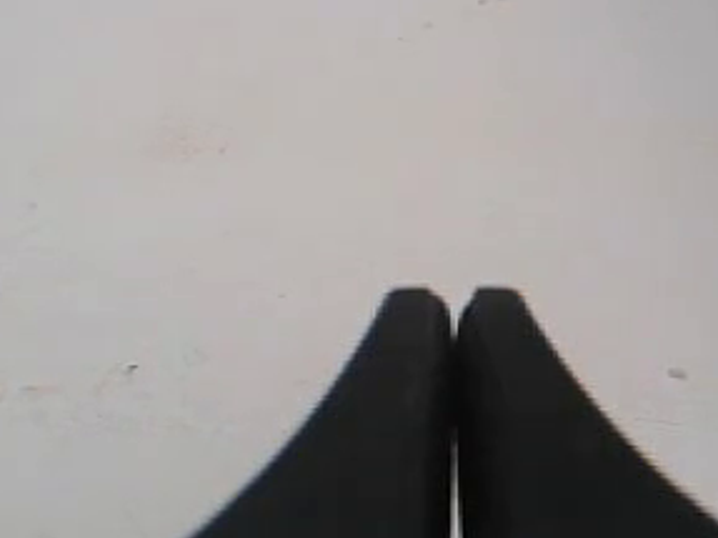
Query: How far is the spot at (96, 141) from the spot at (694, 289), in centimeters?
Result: 23.2 cm
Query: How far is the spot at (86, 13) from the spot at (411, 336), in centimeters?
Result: 46.9 cm
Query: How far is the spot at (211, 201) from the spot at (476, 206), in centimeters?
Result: 9.4 cm
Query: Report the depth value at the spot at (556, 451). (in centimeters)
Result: 9.3 cm
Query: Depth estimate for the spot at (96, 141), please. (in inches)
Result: 18.7 in
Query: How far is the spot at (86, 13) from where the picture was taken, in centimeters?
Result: 55.3 cm
